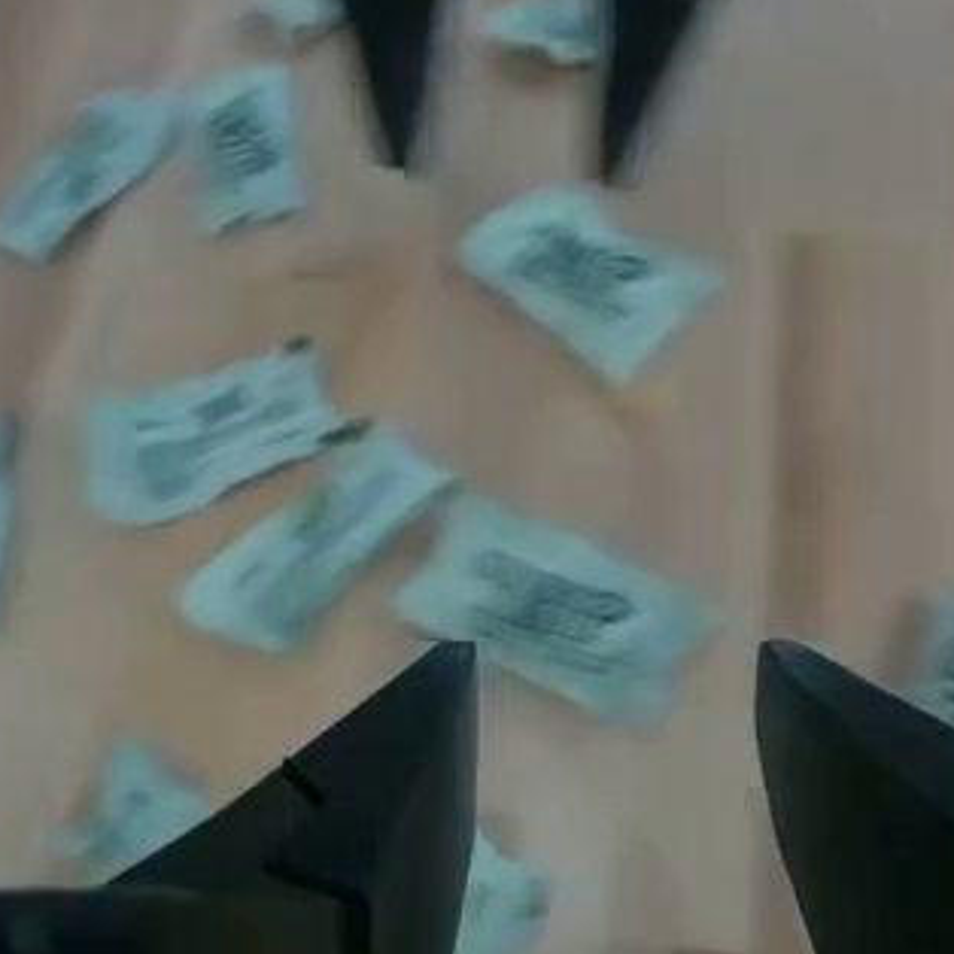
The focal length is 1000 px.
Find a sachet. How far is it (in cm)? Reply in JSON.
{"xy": [554, 609], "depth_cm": 19.4}
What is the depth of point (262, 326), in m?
0.24
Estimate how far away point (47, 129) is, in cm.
28.4
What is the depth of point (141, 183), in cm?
26.9
